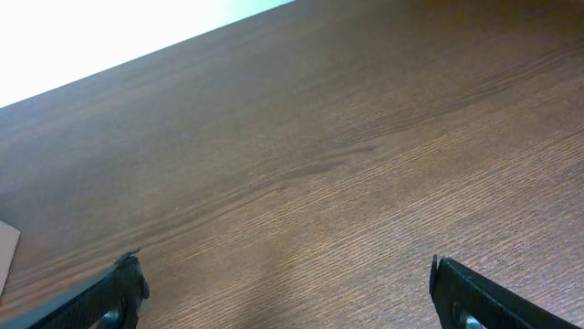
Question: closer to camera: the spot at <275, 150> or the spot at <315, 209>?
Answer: the spot at <315, 209>

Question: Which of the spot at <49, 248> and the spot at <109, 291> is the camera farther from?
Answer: the spot at <49, 248>

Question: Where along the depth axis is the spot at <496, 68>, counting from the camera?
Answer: 33.8 centimetres

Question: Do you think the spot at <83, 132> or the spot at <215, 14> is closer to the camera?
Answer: the spot at <83, 132>

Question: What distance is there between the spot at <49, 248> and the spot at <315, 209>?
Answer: 25.9 centimetres

